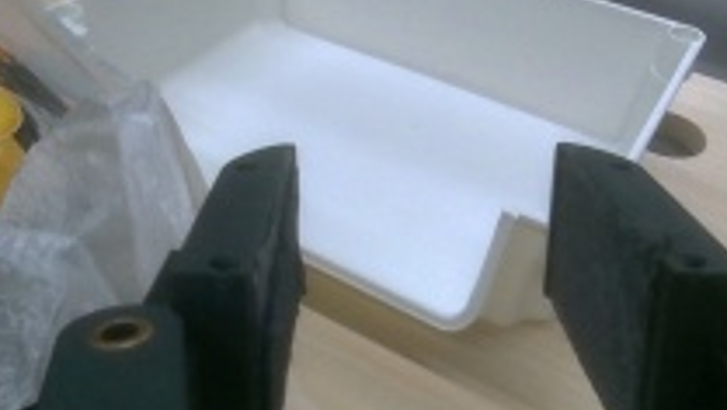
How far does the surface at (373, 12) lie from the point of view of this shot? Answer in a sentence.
The surface at (373, 12) has a depth from the camera of 490 millimetres.
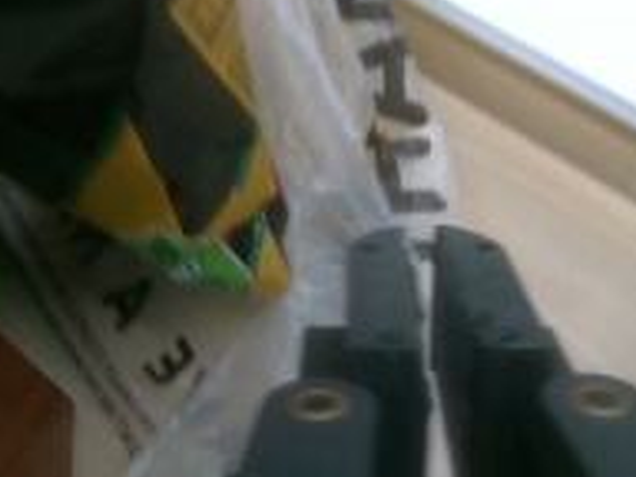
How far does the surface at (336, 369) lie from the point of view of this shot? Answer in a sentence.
The surface at (336, 369) has a depth from the camera of 81 millimetres.
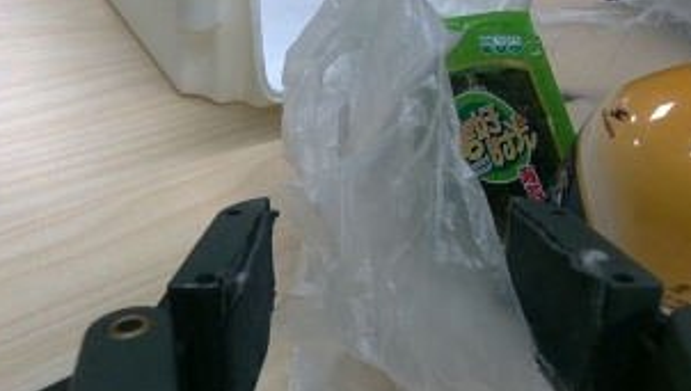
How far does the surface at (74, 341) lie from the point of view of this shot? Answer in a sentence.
The surface at (74, 341) has a depth from the camera of 174 millimetres.
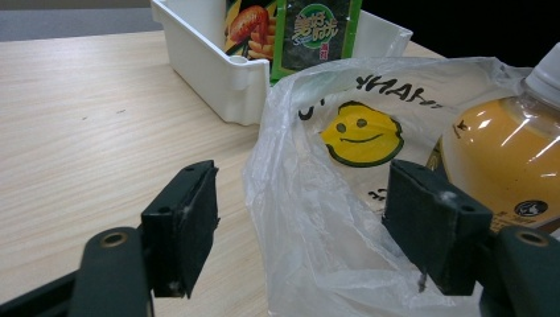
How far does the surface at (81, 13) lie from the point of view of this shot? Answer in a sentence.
The surface at (81, 13) has a depth from the camera of 1433 millimetres.
